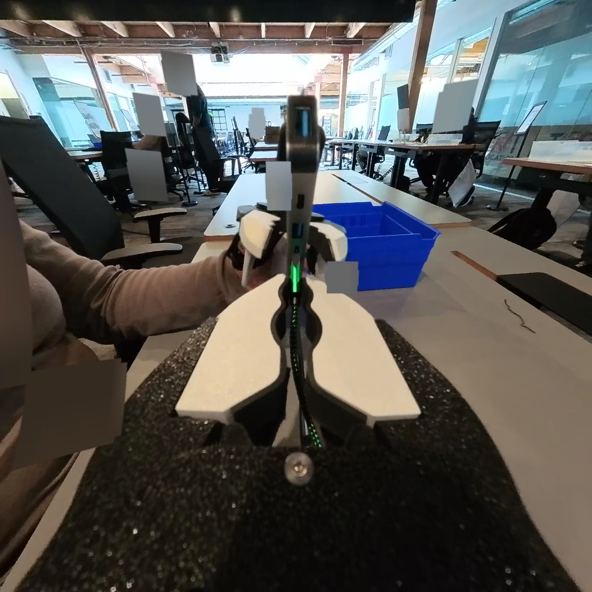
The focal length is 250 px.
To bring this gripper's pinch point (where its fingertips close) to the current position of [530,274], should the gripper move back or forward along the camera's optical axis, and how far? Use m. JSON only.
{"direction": "forward", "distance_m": 0.327}

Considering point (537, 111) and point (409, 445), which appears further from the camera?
point (537, 111)

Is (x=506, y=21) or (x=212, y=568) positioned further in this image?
(x=506, y=21)

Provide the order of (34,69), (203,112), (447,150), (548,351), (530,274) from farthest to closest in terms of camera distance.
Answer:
(34,69) > (203,112) > (447,150) > (530,274) > (548,351)

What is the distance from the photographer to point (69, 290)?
0.312 meters

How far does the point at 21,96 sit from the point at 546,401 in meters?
8.052

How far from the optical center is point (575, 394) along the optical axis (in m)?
0.259

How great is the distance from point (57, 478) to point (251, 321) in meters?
0.249

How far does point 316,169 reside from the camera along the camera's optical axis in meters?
0.085

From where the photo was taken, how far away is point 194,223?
3.111m

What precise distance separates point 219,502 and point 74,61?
319.92 inches

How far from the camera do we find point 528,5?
3580 millimetres

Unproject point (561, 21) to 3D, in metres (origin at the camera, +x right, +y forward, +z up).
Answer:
(3.489, 3.259, 3.598)

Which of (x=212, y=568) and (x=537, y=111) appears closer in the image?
(x=212, y=568)

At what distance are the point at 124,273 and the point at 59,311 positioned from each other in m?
0.102

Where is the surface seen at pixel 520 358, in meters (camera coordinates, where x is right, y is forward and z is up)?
(0.273, 0.302, -0.075)

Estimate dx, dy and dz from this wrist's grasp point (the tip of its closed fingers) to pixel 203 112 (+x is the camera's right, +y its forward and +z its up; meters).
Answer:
(-1.130, 2.875, 2.222)

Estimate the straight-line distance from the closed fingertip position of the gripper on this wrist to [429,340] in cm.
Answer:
26.7

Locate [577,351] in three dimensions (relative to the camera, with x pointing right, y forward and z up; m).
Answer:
(0.349, 0.308, -0.069)

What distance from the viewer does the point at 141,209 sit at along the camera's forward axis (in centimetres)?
367.2

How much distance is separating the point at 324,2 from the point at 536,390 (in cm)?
569.5

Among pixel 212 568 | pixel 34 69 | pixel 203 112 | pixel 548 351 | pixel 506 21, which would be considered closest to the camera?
pixel 212 568

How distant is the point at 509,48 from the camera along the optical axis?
3.912m

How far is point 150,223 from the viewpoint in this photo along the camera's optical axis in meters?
1.244

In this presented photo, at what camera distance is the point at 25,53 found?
4.814m

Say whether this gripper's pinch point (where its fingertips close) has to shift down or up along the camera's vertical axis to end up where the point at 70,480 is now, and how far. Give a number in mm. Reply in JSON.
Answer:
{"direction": "down", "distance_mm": 160}
